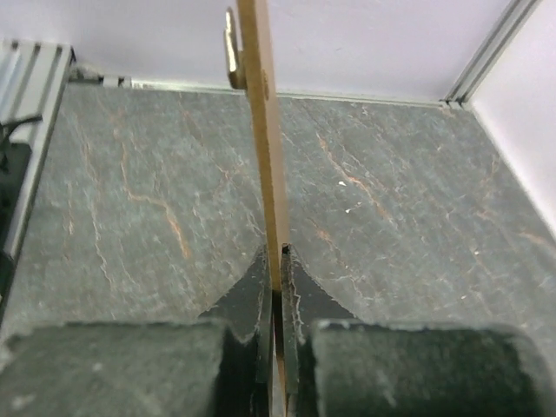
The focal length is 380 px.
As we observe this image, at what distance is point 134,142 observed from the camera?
1.649ft

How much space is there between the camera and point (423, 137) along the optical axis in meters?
0.632

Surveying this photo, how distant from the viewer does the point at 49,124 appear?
1.610ft

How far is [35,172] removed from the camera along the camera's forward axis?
1.456 feet

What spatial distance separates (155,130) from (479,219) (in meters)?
0.480

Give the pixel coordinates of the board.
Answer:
[264, 130]

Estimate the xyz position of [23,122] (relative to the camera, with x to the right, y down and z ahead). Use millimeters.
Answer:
(-316, -107, 466)

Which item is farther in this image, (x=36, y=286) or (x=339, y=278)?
(x=339, y=278)

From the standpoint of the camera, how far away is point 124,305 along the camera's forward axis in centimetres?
37.5

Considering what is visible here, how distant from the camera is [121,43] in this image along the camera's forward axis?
1.965ft

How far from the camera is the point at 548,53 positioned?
1.945 ft

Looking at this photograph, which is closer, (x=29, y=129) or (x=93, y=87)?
(x=29, y=129)

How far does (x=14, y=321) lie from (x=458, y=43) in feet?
2.554

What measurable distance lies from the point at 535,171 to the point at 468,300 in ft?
0.984

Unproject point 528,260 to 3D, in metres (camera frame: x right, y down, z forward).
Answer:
(0.349, 0.072, 0.514)

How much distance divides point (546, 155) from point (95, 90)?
703mm

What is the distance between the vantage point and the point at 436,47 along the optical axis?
0.679 m

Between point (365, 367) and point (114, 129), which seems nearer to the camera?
point (365, 367)
